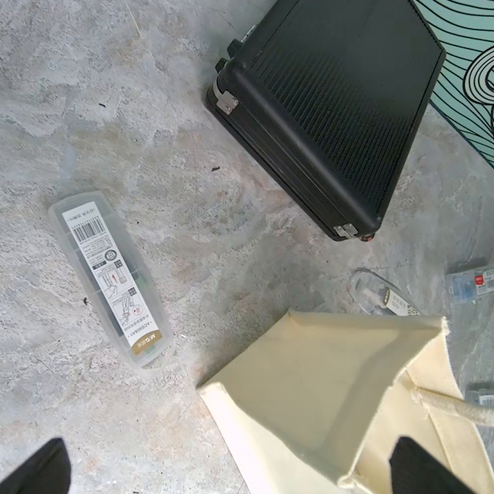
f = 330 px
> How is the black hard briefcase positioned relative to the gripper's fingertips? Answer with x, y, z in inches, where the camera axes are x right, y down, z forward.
(3.7, -8.1, 9.1)
